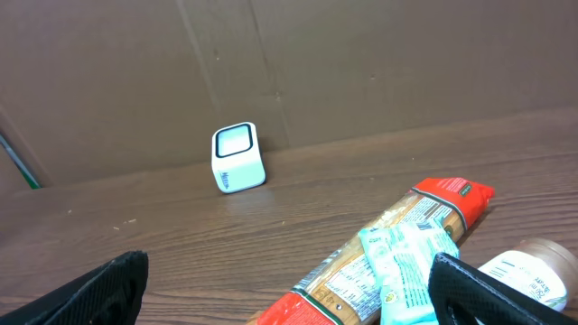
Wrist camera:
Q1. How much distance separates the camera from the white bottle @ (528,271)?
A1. 21.4 centimetres

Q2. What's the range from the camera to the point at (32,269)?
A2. 48.5 centimetres

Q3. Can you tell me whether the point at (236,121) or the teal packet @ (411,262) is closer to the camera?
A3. The teal packet @ (411,262)

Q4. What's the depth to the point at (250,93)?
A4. 63.2 centimetres

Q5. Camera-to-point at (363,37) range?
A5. 53.4 centimetres

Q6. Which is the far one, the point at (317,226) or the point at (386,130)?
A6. The point at (386,130)

